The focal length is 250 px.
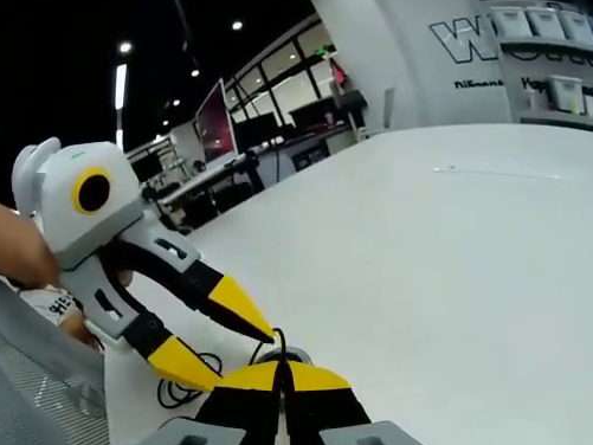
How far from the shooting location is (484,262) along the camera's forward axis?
17.2cm

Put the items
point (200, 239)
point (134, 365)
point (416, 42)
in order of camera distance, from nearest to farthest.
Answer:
point (134, 365) → point (200, 239) → point (416, 42)

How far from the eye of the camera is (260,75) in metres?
3.65

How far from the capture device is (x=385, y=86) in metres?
1.93

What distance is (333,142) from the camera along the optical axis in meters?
2.16

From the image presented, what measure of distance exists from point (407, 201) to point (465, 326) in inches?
8.82

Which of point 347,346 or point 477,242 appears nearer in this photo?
point 347,346

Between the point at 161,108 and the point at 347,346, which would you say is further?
the point at 161,108

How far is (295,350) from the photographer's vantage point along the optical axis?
0.14 meters

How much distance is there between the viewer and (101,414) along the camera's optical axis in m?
0.14

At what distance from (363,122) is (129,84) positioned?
3.04 m

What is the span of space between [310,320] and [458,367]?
12.1 cm

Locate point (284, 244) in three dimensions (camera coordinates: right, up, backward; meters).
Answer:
(-0.016, -0.029, -0.336)

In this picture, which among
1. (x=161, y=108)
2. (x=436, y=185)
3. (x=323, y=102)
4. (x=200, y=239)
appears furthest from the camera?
(x=161, y=108)

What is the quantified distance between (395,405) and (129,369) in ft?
0.81

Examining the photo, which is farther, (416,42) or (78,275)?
(416,42)

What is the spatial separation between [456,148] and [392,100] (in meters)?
1.78

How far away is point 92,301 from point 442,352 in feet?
0.70

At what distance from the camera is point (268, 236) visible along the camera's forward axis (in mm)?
382

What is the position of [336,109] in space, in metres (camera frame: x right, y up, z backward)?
(0.418, 1.154, -2.358)

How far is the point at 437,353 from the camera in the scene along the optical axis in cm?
12.3

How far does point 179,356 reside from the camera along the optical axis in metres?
0.10

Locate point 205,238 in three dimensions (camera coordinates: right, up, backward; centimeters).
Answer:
(-18.2, -3.1, -48.0)
